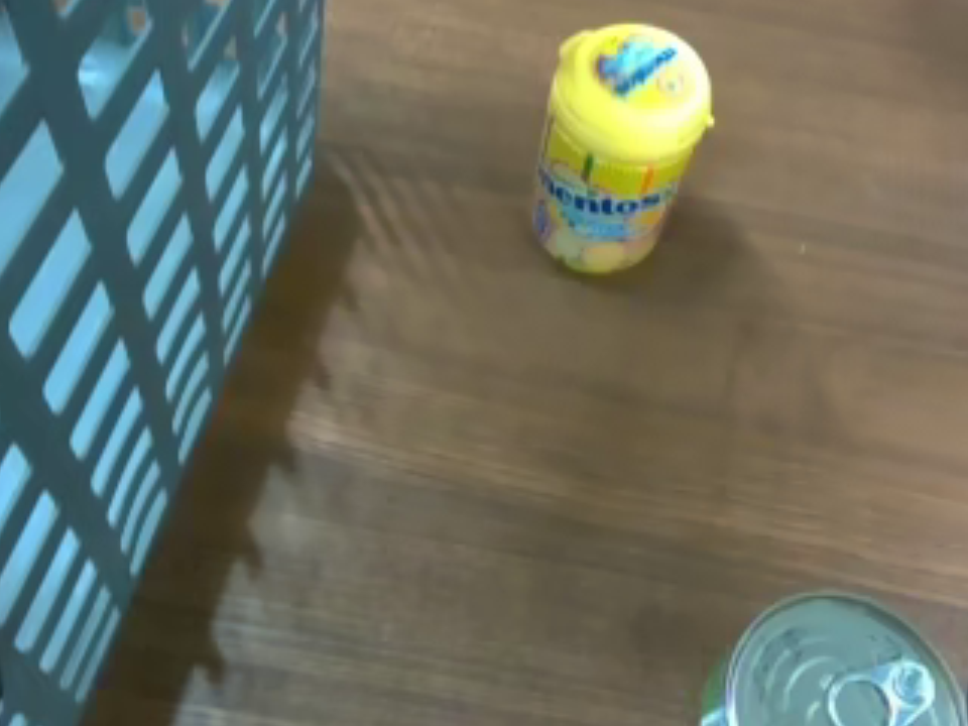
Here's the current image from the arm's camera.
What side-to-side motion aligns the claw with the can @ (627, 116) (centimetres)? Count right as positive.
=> 4.9
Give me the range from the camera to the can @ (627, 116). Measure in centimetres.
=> 33.5
